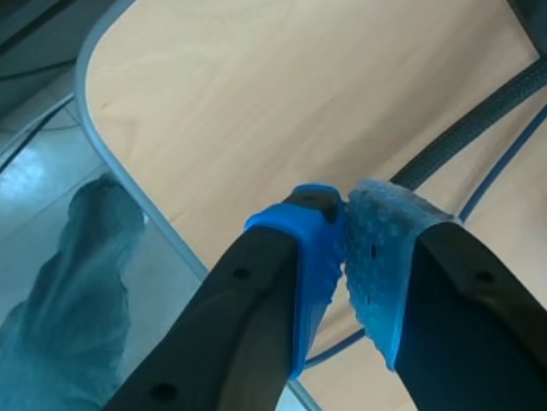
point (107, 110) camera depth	35 cm
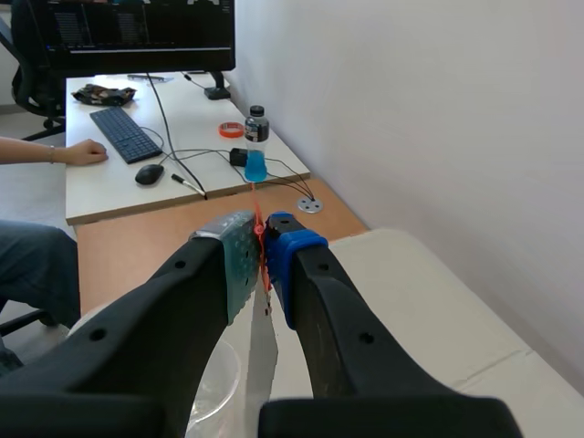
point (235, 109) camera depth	147 cm
